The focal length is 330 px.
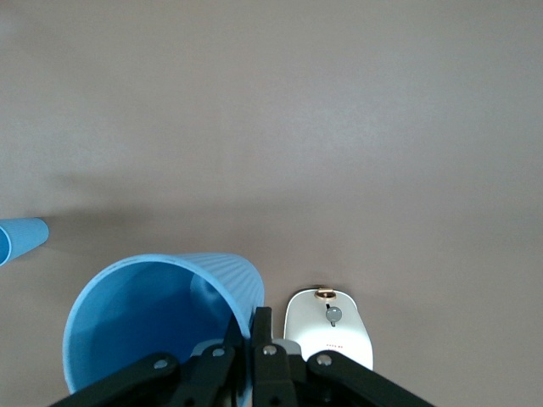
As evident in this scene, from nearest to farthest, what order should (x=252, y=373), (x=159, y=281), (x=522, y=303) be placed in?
(x=252, y=373) < (x=159, y=281) < (x=522, y=303)

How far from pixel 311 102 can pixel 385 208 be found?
23.7 cm

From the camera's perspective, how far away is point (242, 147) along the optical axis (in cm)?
60.9

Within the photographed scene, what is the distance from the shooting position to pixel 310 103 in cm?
59.0

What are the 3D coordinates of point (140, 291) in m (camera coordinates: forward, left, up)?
(0.189, 0.077, -0.050)

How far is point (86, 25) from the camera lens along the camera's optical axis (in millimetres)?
592

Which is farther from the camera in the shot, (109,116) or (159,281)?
(109,116)

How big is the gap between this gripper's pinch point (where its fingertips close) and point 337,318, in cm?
37.2

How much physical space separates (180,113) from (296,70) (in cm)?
22.6

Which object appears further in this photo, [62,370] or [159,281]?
[62,370]

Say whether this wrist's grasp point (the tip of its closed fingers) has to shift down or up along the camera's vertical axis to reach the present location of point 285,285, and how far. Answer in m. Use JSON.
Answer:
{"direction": "down", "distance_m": 0.098}

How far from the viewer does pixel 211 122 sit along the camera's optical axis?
0.605m

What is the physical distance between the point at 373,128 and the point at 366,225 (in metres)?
0.178

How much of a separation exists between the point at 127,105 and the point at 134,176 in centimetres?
13.3

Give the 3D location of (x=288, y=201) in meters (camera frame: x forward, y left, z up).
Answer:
(0.619, -0.027, 0.006)

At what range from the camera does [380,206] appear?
24.01 inches

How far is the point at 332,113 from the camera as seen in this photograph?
59.0cm

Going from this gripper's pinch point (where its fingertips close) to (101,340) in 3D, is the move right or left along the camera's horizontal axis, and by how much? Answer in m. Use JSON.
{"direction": "left", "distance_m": 0.073}

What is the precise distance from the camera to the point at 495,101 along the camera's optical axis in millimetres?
571

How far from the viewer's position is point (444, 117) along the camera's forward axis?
580 millimetres

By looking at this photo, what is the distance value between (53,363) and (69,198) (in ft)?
1.196

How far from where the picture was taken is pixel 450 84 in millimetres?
571

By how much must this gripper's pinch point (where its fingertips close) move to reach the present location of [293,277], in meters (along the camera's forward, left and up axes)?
(0.476, -0.050, -0.082)

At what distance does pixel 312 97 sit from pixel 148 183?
0.347 meters

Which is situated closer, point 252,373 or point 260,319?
point 252,373

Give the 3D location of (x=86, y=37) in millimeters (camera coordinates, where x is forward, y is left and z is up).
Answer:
(595, 344, 306)

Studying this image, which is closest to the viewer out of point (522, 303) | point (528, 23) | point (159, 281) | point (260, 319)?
point (260, 319)
